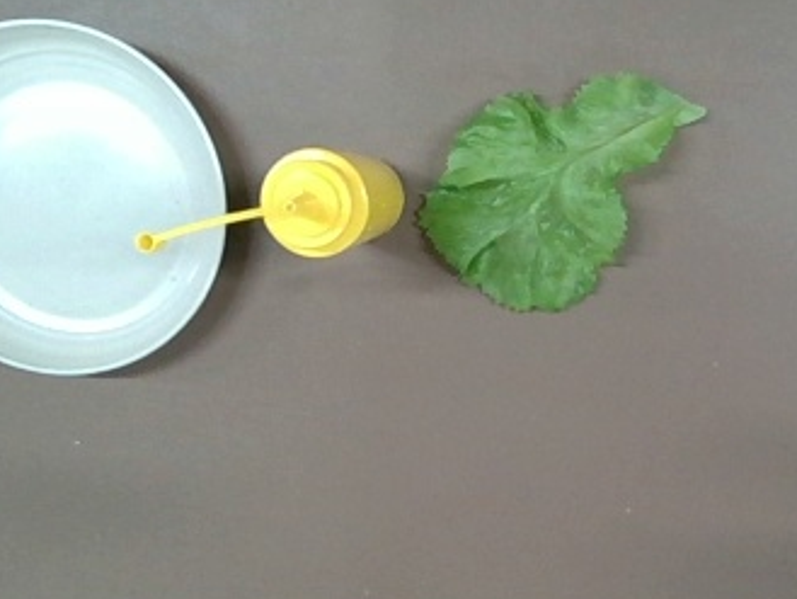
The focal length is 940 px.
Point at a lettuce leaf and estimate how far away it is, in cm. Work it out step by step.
Position in the image: (526, 214)
Edge pixels: (480, 286), (611, 76)
Size in the image = √((611 - 480)² + (286 - 76)²) = 248 px
Actual size ≈ 14.1 cm
Depth = focal length · actual size / size in the image = 940 · 14.1 / 248 = 53.4 cm
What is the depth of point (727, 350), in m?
0.57
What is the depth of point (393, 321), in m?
0.57
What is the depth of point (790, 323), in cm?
56.5
